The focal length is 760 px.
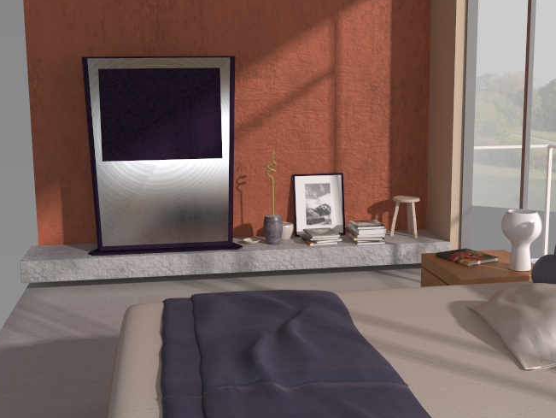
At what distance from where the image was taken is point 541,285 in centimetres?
335

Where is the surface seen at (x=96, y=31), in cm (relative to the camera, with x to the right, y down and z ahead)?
(-151, -148, 630)

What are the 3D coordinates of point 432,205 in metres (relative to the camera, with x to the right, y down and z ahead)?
(1.40, -0.03, 6.88)

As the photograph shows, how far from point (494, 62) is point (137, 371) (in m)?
21.5

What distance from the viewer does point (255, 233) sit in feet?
22.3

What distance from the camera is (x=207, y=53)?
6.48 metres

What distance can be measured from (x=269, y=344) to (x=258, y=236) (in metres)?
3.75

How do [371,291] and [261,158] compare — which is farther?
[261,158]

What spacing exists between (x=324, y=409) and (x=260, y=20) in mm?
4625

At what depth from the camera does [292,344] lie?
120 inches

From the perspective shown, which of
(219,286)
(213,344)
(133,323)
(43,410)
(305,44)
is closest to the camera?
(213,344)

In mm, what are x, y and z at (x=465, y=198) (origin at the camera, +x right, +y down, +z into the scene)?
(1593, -87, 6426)

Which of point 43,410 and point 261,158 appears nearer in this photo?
point 43,410

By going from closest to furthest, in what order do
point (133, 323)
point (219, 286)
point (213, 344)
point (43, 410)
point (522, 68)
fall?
1. point (213, 344)
2. point (133, 323)
3. point (43, 410)
4. point (219, 286)
5. point (522, 68)

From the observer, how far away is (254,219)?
22.3ft

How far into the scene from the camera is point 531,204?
22.7 m

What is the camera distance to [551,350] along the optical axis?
9.73 feet

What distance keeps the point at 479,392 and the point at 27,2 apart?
5.03 meters

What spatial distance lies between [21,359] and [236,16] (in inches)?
133

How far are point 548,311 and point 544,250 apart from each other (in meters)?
3.76

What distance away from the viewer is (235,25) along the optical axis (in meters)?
6.47

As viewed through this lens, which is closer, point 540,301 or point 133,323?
point 540,301

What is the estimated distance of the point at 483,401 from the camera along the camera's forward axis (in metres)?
2.62
